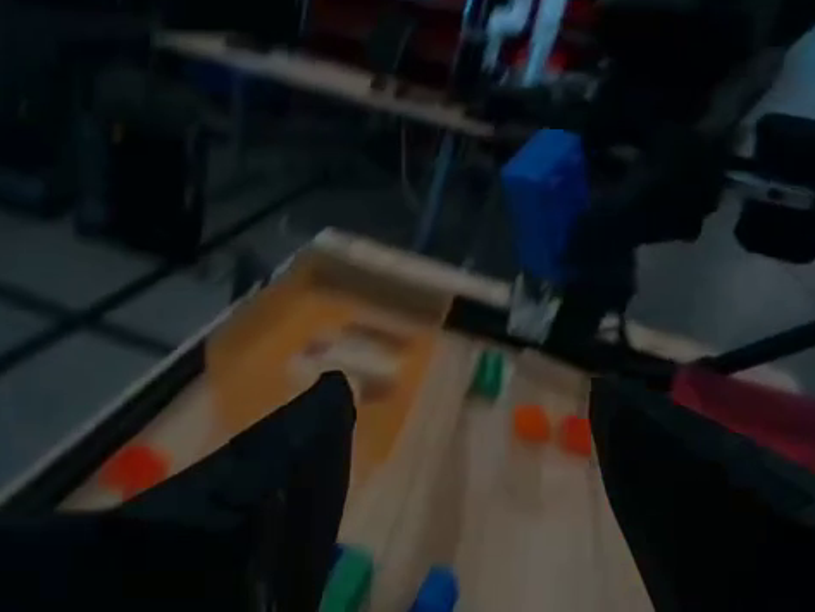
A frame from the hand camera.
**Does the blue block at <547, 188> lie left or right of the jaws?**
Right

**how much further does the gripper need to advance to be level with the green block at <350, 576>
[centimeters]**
17.8 cm

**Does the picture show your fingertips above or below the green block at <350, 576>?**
Above

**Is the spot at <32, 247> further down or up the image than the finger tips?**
Up

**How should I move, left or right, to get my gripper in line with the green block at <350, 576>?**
Left

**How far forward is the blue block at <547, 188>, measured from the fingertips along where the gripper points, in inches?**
5.2 in

